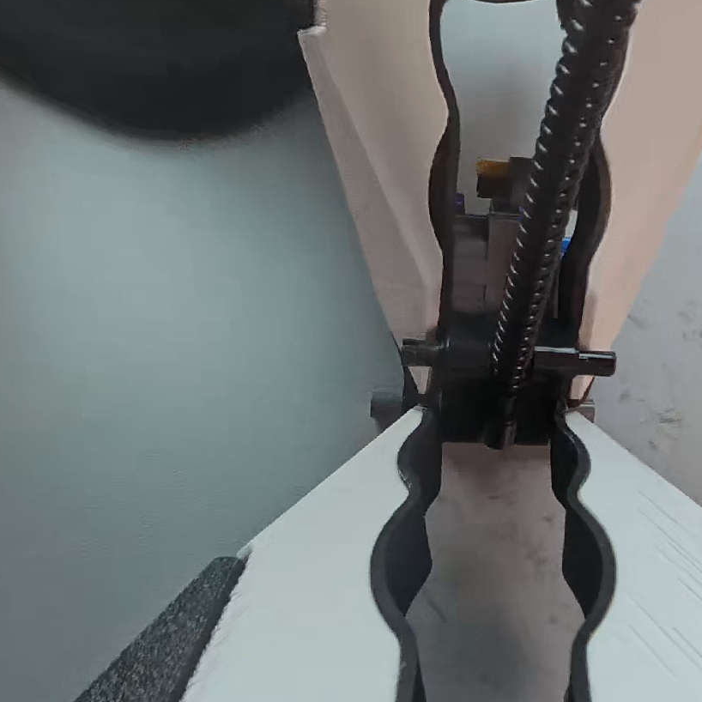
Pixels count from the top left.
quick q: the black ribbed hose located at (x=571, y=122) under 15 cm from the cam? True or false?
true
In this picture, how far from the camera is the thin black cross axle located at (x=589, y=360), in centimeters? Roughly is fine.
Estimated at 13 cm.
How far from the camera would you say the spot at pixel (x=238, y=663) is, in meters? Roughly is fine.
I'd estimate 0.08 m.
